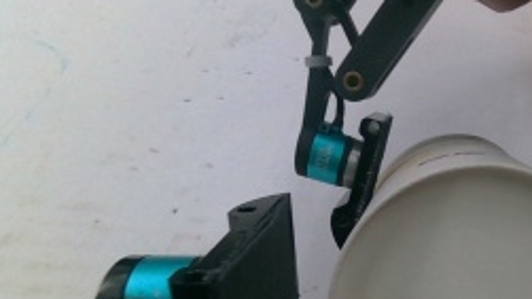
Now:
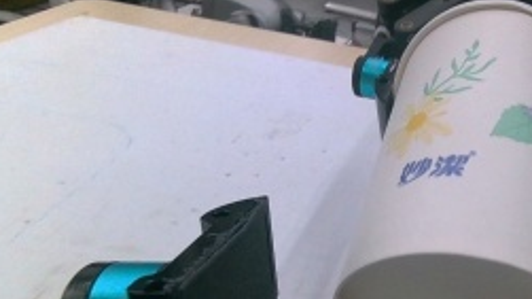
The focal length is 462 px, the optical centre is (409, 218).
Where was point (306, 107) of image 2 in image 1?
[270, 0]
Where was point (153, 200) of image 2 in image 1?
[104, 141]
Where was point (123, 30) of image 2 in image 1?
out of view
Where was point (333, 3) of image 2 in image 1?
out of view
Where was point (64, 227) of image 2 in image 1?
[5, 186]
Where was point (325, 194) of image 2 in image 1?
[302, 116]
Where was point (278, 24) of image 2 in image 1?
out of view
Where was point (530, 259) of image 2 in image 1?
moved
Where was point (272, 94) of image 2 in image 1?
out of view
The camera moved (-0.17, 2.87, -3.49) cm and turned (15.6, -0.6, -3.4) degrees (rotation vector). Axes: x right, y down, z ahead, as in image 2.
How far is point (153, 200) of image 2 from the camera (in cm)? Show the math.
In image 1: (104, 141)
Lens distortion: small
Without the rotation = (104, 141) rotated by (-15.6, 0.6, 3.4) degrees = (116, 250)
Parallax in y = 250 - 200 = 50 px
Pixels from centre = 250 - 218 = 32 px
Depth = (focal length × move down - pixels from centre × move ahead) / parallax = (462 × 2.87 - 32 × (-3.49)) / 50 = (1325.94 - (-111.68)) / 50 = 1437.62 / 50 = 28.8 cm
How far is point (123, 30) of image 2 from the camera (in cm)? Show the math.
In image 1: out of view, so can't triangulate
Depth by eye ≈ 48.9 cm
